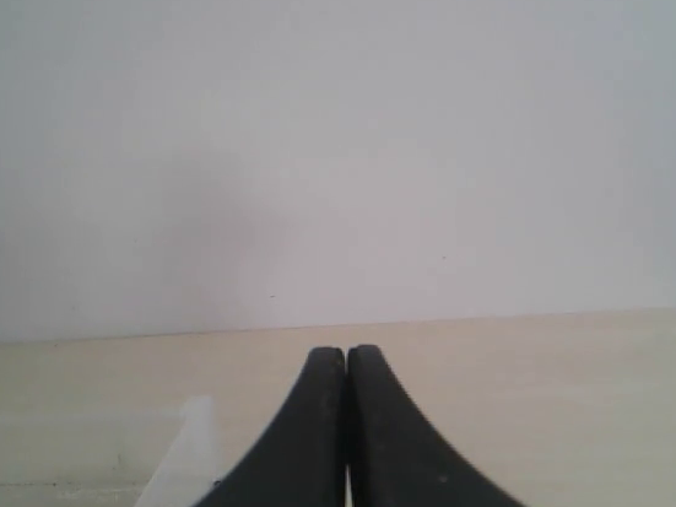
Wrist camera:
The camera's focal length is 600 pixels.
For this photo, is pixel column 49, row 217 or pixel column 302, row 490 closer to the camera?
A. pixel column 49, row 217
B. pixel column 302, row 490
B
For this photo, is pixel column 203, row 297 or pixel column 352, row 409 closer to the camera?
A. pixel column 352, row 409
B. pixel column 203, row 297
A
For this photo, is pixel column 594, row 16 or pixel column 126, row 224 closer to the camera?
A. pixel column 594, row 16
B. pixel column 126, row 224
A
